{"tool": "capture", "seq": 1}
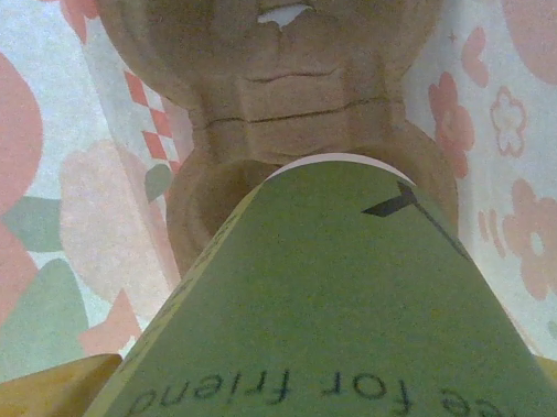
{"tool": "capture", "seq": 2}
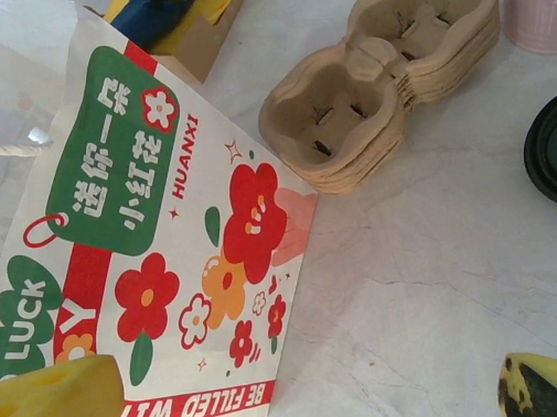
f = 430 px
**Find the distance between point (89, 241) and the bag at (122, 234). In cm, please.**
around 1.8 centimetres

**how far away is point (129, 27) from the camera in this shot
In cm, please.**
around 52.2 centimetres

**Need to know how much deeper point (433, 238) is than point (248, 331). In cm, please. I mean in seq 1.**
around 2.2 centimetres

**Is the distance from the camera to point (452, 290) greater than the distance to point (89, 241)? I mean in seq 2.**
yes

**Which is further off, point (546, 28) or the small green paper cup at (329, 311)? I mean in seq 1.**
point (546, 28)

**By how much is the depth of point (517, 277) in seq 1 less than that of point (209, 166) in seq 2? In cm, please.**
6.2 centimetres

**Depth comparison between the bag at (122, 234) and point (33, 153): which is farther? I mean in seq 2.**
the bag at (122, 234)

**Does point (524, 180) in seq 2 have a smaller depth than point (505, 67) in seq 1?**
no

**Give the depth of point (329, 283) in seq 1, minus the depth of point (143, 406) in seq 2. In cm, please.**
-17.3 centimetres

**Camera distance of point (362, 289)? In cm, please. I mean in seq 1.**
around 6.1 centimetres

